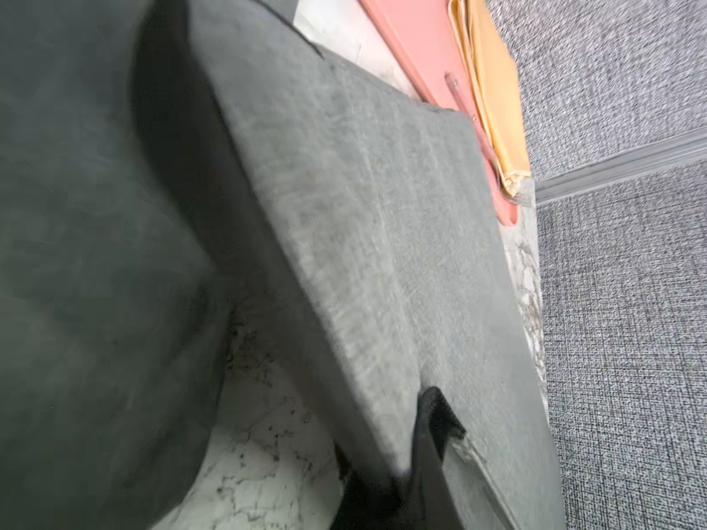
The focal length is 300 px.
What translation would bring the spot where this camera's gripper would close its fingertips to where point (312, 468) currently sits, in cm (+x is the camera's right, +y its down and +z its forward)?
(-2.8, 3.4, 4.1)

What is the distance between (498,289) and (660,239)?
0.492 meters

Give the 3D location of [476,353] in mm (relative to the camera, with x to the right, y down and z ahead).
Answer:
(77, 52, 177)

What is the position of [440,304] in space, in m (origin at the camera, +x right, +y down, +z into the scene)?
(0.047, 0.020, 0.155)

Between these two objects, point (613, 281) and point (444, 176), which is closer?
point (444, 176)

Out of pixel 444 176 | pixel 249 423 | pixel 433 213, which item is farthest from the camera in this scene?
pixel 444 176

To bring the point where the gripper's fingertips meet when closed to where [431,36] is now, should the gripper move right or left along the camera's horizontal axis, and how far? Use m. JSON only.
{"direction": "right", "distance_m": 0.065}

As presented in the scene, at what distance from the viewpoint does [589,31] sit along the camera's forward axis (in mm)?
404

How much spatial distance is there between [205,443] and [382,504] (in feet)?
0.234

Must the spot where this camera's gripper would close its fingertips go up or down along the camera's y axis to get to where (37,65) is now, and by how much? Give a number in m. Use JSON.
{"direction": "up", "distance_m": 0.094}

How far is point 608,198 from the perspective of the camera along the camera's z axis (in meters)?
0.562

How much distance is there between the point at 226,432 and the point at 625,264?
0.675 metres

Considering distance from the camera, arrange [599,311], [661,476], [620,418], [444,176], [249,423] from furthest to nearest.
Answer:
[599,311]
[620,418]
[661,476]
[444,176]
[249,423]

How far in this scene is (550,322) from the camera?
0.550 metres

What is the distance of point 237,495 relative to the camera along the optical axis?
11.3cm

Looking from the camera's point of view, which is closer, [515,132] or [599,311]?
[515,132]

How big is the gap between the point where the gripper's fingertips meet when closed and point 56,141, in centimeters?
11.1

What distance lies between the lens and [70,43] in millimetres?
79

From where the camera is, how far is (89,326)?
0.260 feet

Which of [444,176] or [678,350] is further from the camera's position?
[678,350]

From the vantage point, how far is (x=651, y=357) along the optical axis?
0.427 meters

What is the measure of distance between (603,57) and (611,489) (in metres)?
0.623

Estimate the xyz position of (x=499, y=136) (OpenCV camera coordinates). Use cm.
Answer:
(19.6, -16.2, 38.0)

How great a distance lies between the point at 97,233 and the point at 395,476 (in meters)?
0.089

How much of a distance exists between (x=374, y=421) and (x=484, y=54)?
433 millimetres

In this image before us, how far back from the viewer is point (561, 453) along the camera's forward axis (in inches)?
18.17

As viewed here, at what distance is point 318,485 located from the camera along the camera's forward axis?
0.136m
